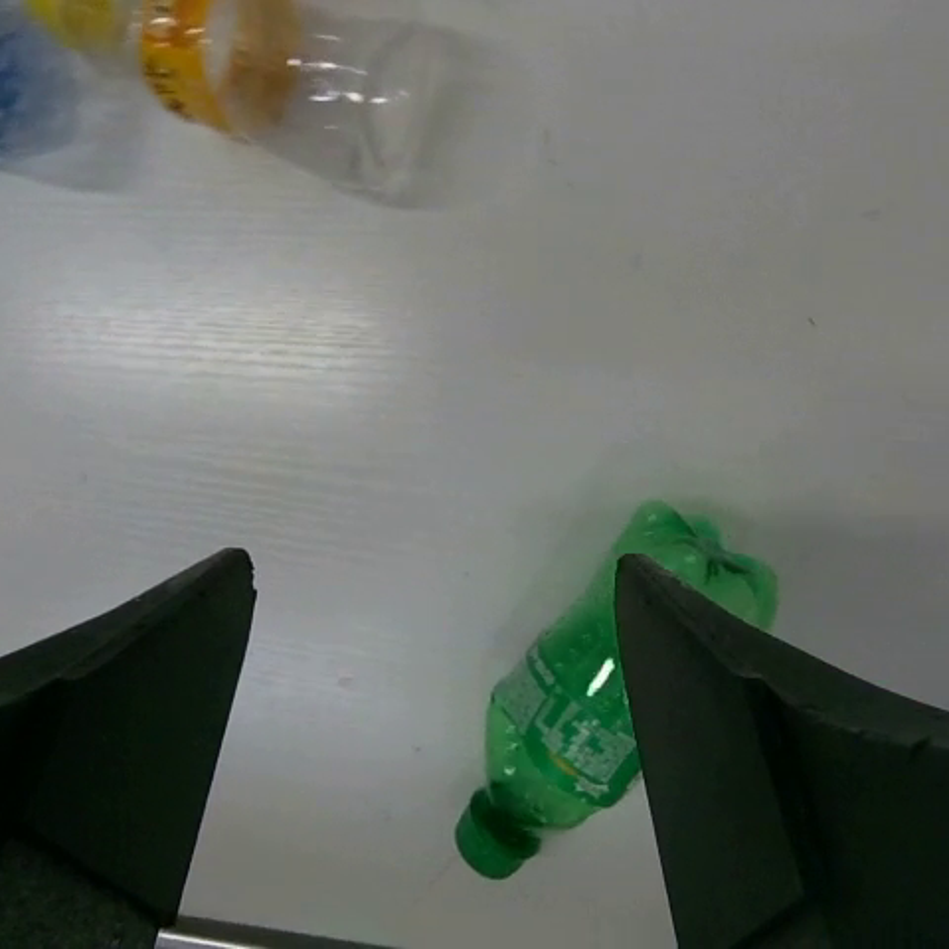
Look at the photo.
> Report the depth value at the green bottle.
0.259 m.
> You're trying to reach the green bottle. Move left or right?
Right.
